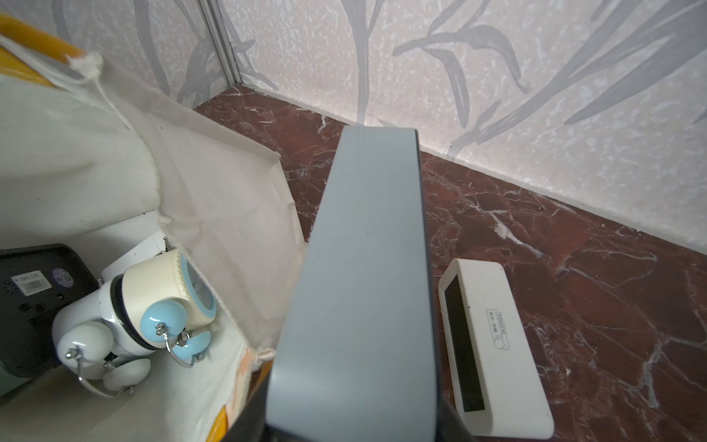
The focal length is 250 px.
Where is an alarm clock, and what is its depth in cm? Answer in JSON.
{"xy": [499, 393], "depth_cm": 18.9}
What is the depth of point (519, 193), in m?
0.40
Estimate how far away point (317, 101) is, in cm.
58.0
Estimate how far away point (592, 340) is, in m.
0.27
